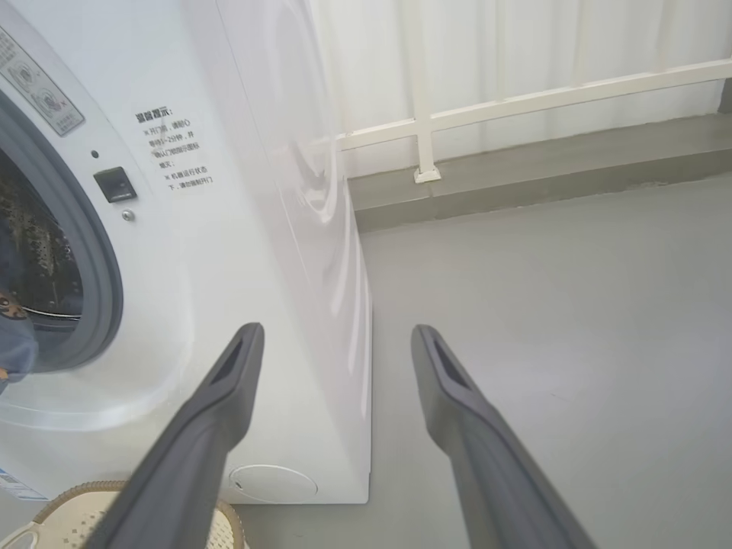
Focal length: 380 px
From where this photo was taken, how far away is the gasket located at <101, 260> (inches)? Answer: around 10.3 inches
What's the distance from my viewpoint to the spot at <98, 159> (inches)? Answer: around 8.5 inches
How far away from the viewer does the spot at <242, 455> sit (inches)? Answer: around 15.0 inches
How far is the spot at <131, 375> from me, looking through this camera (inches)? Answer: around 13.4 inches
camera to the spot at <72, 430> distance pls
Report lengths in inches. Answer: around 14.5 inches
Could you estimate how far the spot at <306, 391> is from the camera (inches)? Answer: around 12.6 inches
